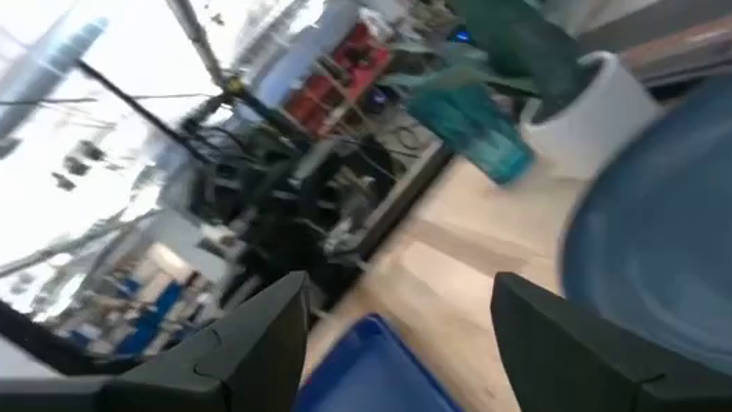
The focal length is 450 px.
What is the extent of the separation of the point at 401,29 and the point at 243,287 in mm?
4265

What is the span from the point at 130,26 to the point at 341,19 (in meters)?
2.058

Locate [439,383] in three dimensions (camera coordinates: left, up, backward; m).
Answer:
(-0.060, -0.146, -0.363)

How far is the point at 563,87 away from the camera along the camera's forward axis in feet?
1.300

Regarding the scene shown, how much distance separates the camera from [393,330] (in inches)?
20.98

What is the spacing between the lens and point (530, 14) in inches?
13.63

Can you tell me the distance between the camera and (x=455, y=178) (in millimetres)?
725

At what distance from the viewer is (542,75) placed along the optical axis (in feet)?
1.272

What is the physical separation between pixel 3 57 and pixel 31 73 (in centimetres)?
16.4

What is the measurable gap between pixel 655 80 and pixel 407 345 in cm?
36.2

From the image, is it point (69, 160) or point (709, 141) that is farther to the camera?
point (69, 160)

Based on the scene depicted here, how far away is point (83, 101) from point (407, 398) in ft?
14.855

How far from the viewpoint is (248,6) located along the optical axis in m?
4.462

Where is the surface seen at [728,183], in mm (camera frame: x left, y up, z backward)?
(-239, 14, -295)

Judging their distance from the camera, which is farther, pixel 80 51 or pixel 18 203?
pixel 18 203

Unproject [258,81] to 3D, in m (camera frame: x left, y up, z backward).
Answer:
(1.093, 1.258, -4.567)

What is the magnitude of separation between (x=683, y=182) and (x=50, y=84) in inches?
148.57

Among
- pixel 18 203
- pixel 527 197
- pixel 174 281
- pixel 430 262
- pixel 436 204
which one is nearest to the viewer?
pixel 527 197

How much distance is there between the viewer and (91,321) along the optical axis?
3964 mm

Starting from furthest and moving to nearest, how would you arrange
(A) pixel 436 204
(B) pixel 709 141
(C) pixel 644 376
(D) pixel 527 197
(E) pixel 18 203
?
(E) pixel 18 203
(A) pixel 436 204
(D) pixel 527 197
(B) pixel 709 141
(C) pixel 644 376

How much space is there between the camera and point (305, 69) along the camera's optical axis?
4671mm

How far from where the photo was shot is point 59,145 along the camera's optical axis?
3839 millimetres

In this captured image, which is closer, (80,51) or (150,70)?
(80,51)
